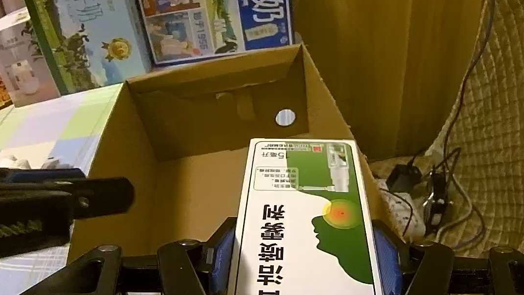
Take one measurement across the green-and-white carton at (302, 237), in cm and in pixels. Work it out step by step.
Real span ≈ 4.8 cm
Edges: (235, 237), (372, 237)
Apparent span = 372 − 235 = 137 px
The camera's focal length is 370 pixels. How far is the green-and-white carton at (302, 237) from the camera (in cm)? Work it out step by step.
Depth = focal length × real span ÷ apparent span = 370 × 4.8 ÷ 137 = 13.0 cm
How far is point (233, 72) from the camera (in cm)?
40.0
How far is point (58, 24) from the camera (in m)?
0.530
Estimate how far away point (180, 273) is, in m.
0.079
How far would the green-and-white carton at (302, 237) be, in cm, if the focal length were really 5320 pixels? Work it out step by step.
Depth = focal length × real span ÷ apparent span = 5320 × 4.8 ÷ 137 = 186.4 cm
